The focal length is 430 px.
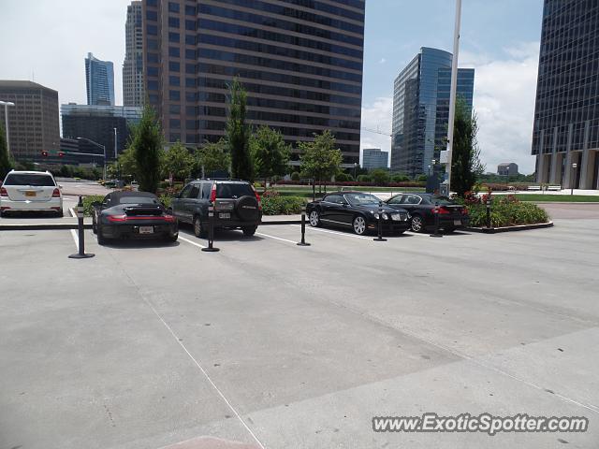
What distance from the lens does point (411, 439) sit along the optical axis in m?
3.03

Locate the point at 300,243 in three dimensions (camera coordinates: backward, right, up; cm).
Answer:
(-1208, 4, -54)

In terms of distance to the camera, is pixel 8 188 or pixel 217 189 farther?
pixel 8 188

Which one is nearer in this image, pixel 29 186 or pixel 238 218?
pixel 238 218

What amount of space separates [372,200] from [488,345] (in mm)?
10940

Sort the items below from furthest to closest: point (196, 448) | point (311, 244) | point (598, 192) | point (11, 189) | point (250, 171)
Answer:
point (598, 192), point (250, 171), point (11, 189), point (311, 244), point (196, 448)

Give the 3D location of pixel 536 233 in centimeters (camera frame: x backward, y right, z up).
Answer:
(-1652, 921, -35)

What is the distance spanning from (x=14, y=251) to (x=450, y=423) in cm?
1043

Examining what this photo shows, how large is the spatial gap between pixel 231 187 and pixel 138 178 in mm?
10064

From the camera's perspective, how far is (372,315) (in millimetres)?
5797

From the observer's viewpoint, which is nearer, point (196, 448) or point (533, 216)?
point (196, 448)

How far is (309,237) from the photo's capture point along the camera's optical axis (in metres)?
13.9

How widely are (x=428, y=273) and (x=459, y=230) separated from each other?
372 inches

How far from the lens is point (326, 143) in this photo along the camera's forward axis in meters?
37.5

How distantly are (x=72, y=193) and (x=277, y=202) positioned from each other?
2781 centimetres

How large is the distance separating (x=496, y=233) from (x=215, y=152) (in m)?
36.0

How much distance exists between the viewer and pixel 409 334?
5086 millimetres

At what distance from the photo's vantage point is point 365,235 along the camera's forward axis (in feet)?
48.2

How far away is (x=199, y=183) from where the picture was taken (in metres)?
13.5

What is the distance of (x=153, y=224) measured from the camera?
10.9 meters

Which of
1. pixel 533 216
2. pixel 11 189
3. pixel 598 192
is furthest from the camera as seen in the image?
pixel 598 192

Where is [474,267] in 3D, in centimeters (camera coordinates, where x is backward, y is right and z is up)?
(-945, 390, -95)

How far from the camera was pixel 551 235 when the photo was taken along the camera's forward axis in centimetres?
1594
